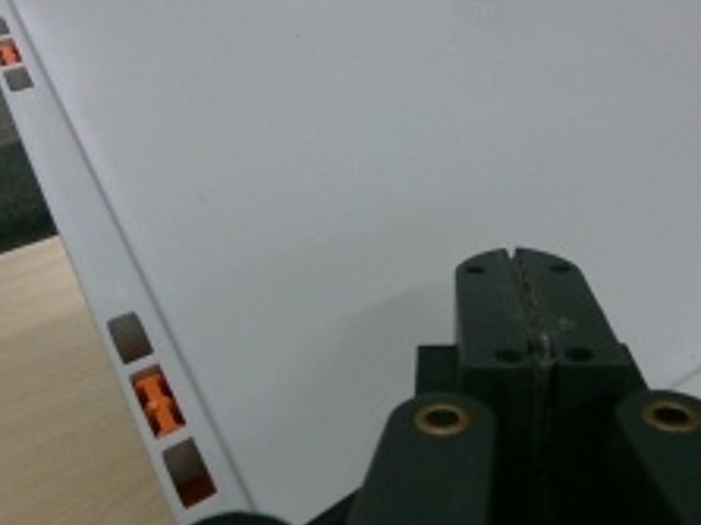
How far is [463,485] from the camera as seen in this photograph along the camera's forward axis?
6.0 cm

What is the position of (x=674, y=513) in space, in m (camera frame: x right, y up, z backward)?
(0.027, -0.021, -0.054)

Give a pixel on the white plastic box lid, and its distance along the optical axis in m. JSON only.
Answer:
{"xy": [501, 86], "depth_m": 0.171}

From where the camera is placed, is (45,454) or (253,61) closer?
(253,61)

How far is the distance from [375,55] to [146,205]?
78 mm

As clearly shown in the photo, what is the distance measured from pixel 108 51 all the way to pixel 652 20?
14.8 centimetres

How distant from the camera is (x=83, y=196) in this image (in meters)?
0.132

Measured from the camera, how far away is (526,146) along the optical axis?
156 mm

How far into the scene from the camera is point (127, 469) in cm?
28.7

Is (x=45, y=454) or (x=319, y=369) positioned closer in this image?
(x=319, y=369)

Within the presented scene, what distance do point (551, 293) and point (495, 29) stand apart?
0.396ft

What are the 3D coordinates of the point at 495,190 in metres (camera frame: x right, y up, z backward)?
(0.031, 0.015, -0.142)

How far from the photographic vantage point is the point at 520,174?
0.147 m

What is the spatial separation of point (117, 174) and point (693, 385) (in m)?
0.114

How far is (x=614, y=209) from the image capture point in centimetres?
13.3

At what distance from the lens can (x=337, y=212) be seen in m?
0.137

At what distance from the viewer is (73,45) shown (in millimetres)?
187

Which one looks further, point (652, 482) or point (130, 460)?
point (130, 460)
